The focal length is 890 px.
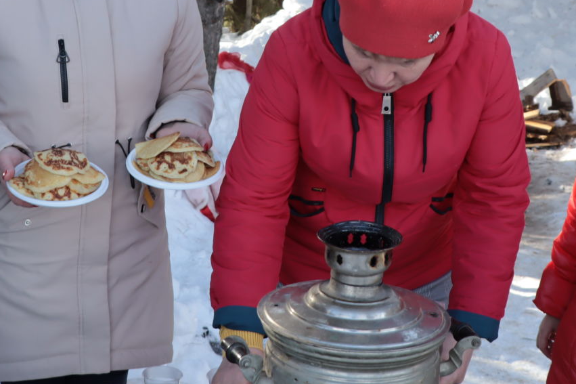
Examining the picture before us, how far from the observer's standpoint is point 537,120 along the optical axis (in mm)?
9919

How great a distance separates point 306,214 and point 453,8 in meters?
0.79

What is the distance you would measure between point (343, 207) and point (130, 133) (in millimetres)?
677

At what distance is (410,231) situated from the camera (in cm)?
237

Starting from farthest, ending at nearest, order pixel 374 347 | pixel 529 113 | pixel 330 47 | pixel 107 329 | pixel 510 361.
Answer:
pixel 529 113
pixel 510 361
pixel 107 329
pixel 330 47
pixel 374 347

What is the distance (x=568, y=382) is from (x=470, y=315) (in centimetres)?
54

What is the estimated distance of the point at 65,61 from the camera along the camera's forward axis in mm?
2401

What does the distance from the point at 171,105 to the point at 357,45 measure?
88 centimetres

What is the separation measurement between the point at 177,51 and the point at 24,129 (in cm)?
52

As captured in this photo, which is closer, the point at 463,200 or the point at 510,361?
the point at 463,200

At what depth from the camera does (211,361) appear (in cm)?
436

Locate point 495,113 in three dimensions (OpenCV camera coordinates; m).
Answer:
(0.52, -0.20, 2.22)

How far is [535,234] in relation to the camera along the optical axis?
7.19m

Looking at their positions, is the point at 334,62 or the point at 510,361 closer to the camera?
the point at 334,62

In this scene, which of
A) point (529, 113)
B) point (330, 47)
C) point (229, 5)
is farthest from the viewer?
point (229, 5)

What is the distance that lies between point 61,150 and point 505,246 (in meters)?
1.17

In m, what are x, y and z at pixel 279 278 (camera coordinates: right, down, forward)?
(-0.02, 0.23, 2.50)

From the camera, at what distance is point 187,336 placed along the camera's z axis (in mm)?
4556

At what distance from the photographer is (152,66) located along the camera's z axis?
2567 mm

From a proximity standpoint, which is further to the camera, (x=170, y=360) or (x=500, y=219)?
(x=170, y=360)

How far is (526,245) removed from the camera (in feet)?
22.9

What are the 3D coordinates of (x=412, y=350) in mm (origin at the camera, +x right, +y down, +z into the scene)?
(202, 255, 1487)

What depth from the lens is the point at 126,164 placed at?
2.47 m
